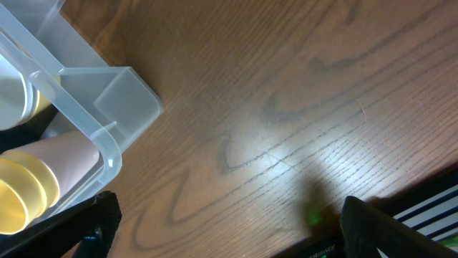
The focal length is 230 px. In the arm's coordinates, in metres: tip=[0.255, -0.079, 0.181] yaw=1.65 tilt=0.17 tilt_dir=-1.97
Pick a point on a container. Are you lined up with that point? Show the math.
Container: at (105, 101)
Where the gripper would land: (252, 101)
Offset right in the image ~ -0.192 m
Offset up in the image ~ -0.006 m
Image right, in the arm's axes = (cos(yaw), sin(yaw)) = (cos(1.65), sin(1.65)) = (-0.079, 0.997)
Image up, in the arm's axes = (-sin(yaw), cos(yaw)) = (-0.997, -0.079)
Move = offset right * image right + offset up * image up = -0.192 * (-0.079, 0.997) + (-0.006) * (-0.997, -0.079) = (0.021, -0.191) m
Goal = tip + move = (0.255, -0.079) + (0.021, -0.191) = (0.276, -0.270) m
Distance to move = sqrt(0.021**2 + (-0.191)**2) = 0.192 m
Lined up (within 0.02 m)? 0.192 >= 0.02, so no
